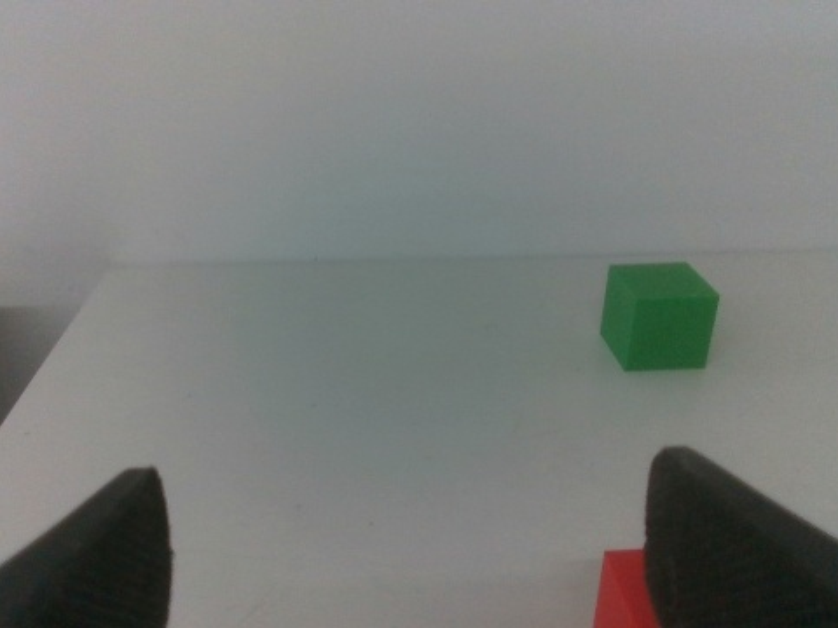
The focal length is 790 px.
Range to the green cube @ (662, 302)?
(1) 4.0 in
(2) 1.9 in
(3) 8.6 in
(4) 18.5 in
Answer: 4
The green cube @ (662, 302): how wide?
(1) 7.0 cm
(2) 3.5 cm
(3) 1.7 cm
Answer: 1
